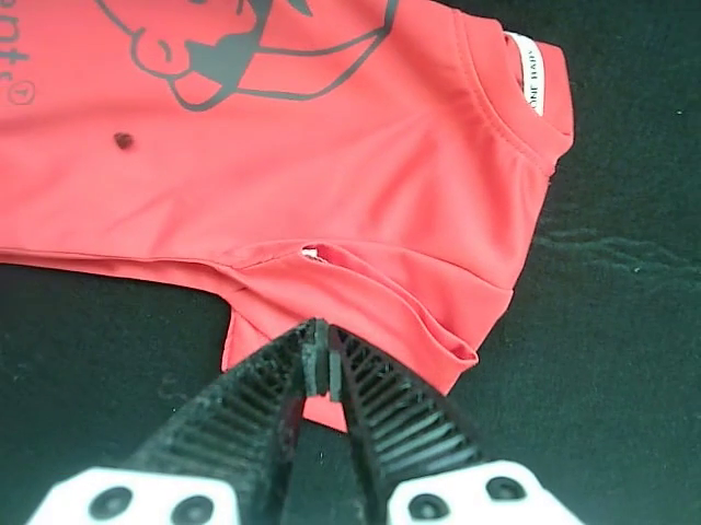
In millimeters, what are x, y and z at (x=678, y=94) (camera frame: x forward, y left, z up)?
(245, -164, 79)

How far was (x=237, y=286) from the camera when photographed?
9.60 inches

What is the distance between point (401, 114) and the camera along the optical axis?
23.9 cm

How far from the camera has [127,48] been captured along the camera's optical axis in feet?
0.76

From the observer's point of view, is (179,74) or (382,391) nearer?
(382,391)

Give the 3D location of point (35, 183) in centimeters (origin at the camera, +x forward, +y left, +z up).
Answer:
(23.9, 14.8, 3.4)

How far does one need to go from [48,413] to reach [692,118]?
1.174 ft

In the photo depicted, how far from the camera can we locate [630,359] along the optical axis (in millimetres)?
269

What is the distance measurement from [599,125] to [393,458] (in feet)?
0.72

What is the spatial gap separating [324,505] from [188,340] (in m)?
0.12

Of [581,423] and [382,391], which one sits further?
[581,423]

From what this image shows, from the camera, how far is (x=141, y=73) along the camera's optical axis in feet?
0.76

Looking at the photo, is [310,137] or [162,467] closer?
[162,467]

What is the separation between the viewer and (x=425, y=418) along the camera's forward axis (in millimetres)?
94

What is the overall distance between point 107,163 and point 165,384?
11.4cm

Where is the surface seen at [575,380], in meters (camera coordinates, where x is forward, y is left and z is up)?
(0.270, -0.124, -0.068)

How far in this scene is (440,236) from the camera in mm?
249

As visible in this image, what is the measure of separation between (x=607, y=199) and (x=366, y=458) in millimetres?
219

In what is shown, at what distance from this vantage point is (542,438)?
0.28m

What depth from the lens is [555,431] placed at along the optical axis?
0.901 feet

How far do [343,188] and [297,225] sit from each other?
29mm
